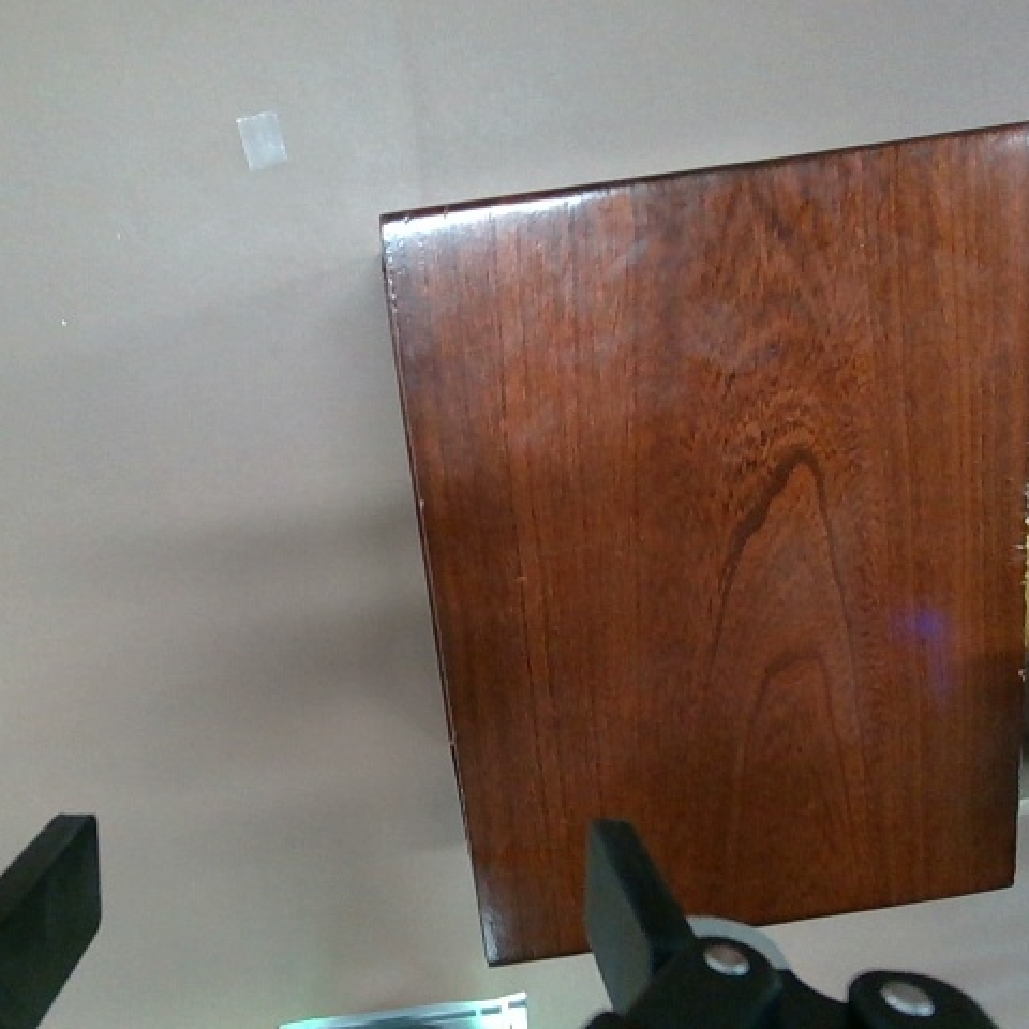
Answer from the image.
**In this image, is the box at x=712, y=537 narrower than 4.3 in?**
nope

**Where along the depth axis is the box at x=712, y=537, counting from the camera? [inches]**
~13.6 in

